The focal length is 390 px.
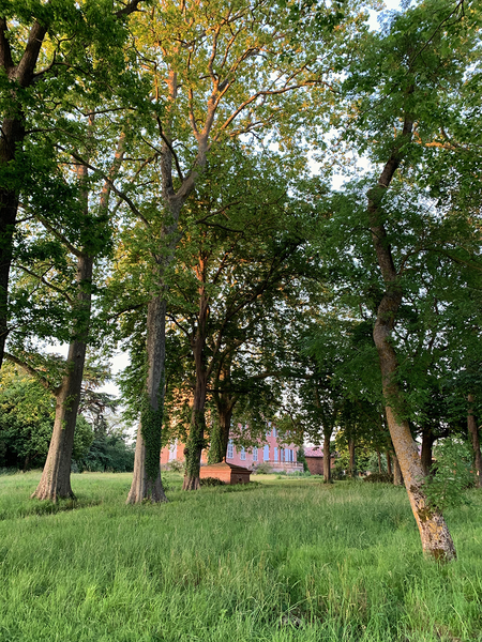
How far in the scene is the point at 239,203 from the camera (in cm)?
1656

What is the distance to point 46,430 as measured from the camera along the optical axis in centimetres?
3000

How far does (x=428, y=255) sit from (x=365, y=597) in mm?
5659

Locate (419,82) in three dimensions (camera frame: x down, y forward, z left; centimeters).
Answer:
(-422, 691, -315)

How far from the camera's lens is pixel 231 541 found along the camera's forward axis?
233 inches

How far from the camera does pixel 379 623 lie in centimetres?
337

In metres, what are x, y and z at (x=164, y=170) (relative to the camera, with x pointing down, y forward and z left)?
(-5.79, 15.04, 2.95)

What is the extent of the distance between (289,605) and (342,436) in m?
25.3

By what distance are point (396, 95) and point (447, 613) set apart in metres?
7.04

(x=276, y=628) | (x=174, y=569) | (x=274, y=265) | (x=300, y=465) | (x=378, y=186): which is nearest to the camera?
(x=276, y=628)

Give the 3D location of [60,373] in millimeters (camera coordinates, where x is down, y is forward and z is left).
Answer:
(1675, 12352, 5703)

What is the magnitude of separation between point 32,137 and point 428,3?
7547mm

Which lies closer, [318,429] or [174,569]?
[174,569]

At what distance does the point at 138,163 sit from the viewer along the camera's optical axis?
695 inches

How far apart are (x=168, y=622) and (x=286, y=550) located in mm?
2717

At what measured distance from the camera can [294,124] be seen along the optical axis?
657 inches

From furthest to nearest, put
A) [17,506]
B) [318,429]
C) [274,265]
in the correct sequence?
[318,429], [274,265], [17,506]

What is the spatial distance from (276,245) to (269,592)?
16.3 meters

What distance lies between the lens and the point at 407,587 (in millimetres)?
4215

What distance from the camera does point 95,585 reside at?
12.5 feet

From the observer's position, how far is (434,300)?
679 cm

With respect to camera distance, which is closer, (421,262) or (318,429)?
(421,262)
